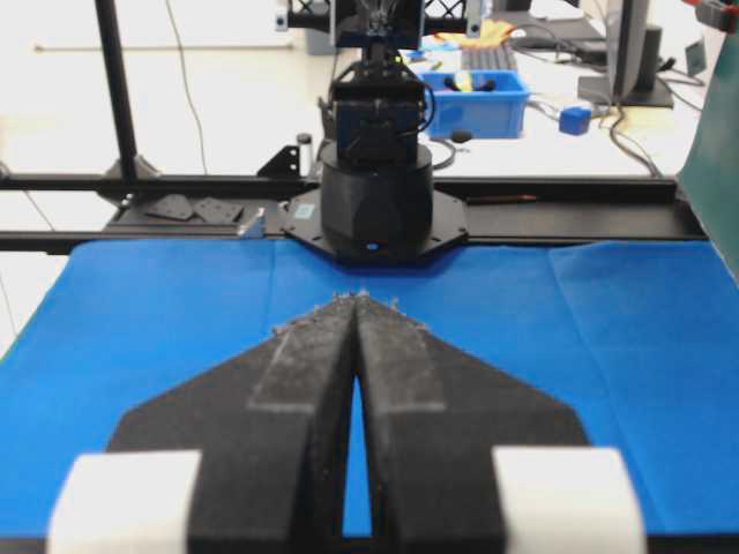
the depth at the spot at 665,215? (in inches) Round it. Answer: The spot at 665,215 sits about 35 in away.
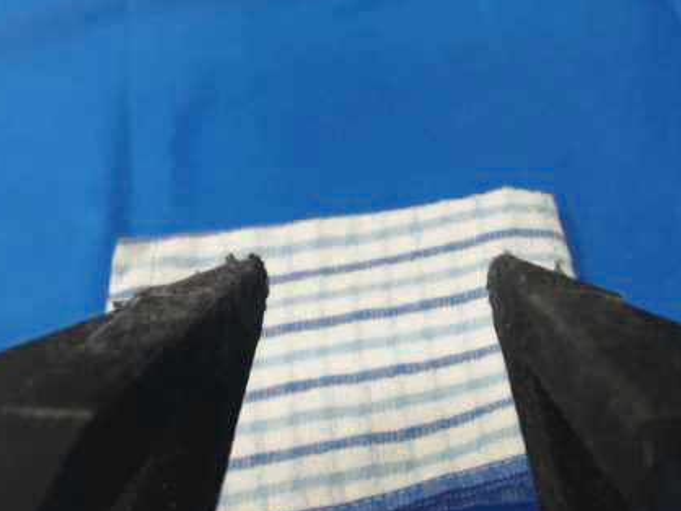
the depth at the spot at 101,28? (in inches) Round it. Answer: The spot at 101,28 sits about 23 in away.
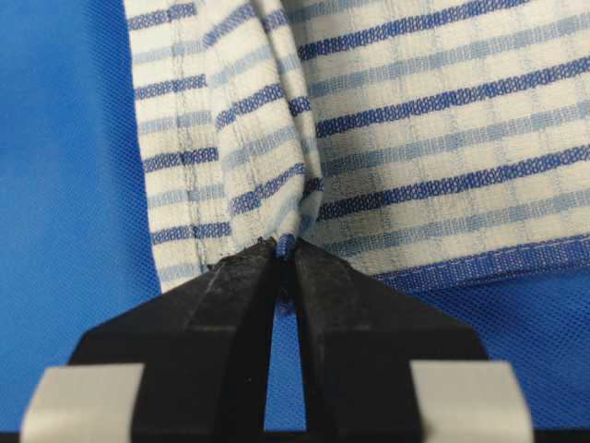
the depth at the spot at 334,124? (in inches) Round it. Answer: The spot at 334,124 sits about 8 in away.
